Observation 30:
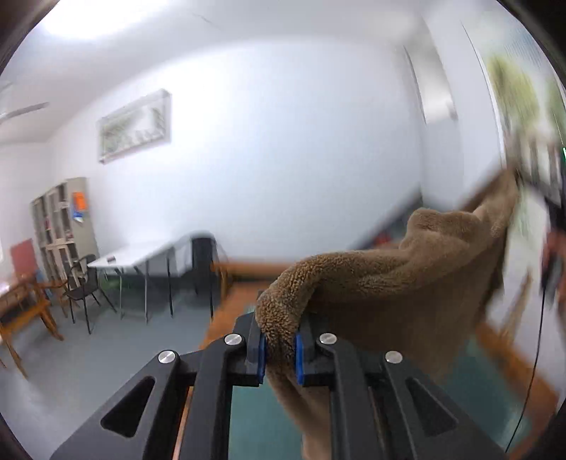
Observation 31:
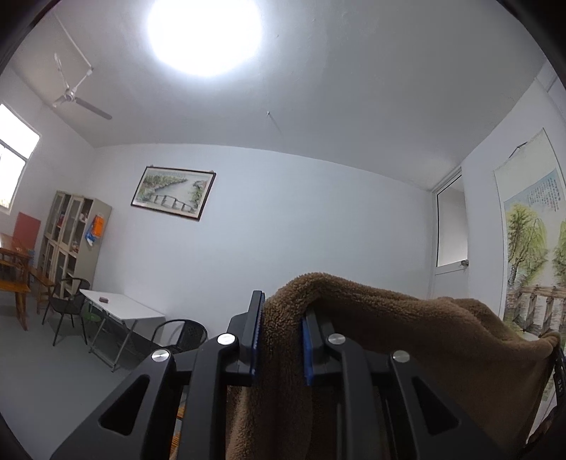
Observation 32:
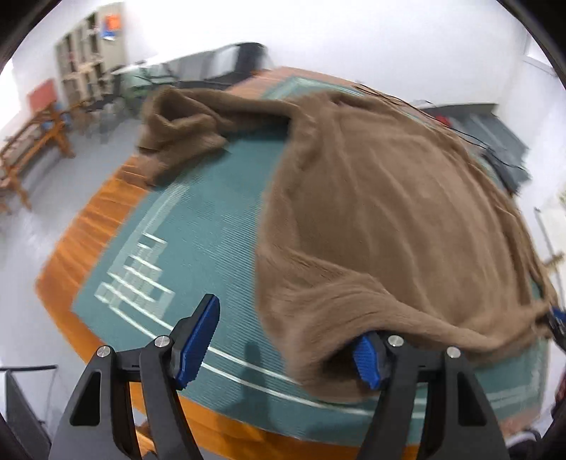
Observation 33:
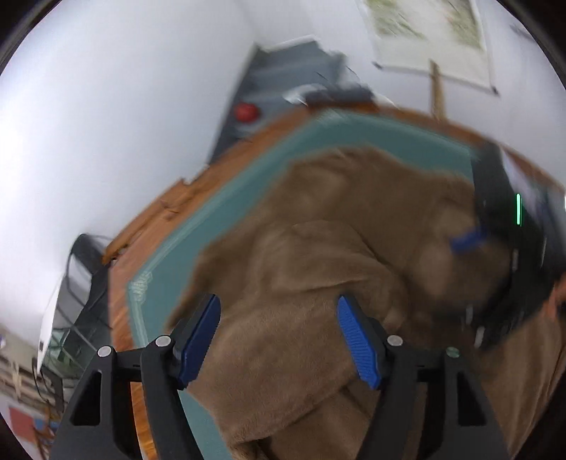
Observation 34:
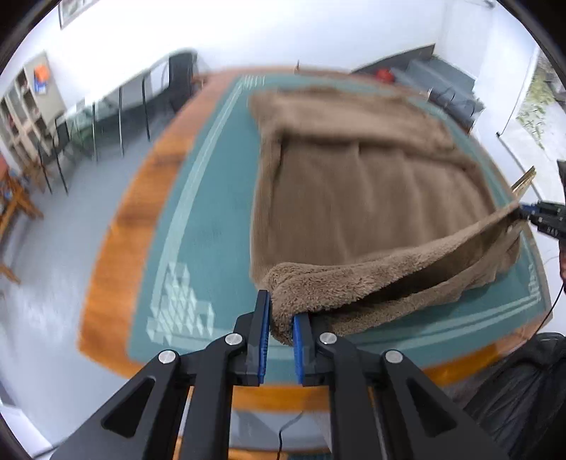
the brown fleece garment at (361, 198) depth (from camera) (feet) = 0.9
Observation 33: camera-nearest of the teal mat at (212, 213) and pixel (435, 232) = pixel (435, 232)
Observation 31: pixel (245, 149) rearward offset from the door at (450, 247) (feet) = 2.3
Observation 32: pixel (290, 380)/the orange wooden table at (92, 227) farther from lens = orange wooden table at (92, 227)
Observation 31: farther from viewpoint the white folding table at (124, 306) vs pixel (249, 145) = pixel (249, 145)
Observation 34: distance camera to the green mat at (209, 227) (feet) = 0.9
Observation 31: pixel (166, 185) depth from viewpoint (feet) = 8.2
